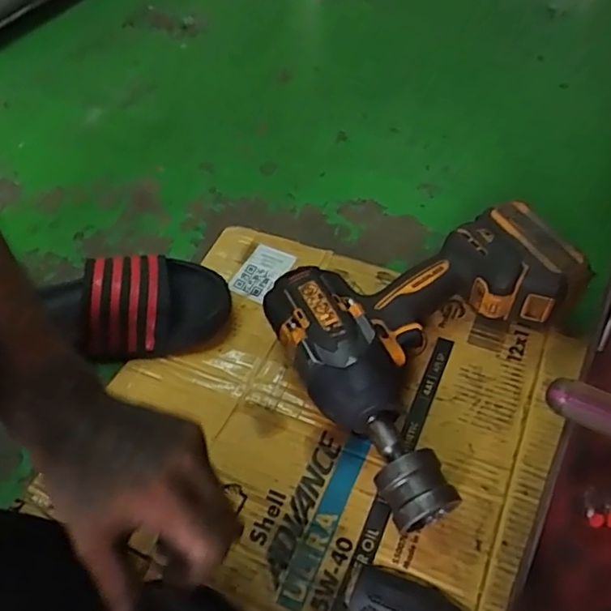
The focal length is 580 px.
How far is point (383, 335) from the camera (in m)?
0.459
